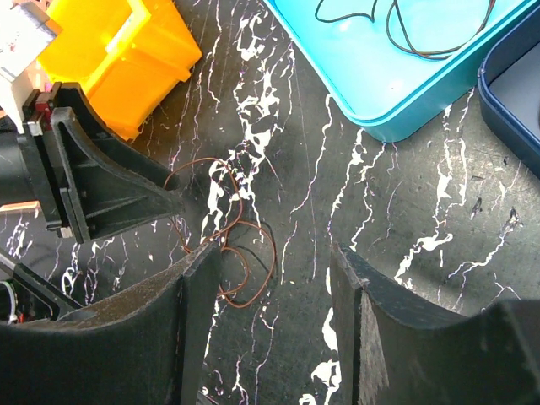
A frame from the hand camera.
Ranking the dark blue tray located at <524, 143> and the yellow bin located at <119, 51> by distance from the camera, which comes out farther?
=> the yellow bin
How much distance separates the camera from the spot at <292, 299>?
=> ~30 cm
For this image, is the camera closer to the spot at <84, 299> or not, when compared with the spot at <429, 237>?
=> no
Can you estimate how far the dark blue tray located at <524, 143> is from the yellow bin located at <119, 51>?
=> ~30 cm
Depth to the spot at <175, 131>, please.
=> ~38 cm
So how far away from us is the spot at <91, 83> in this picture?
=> ~32 cm
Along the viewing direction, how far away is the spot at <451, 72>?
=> ~19 cm
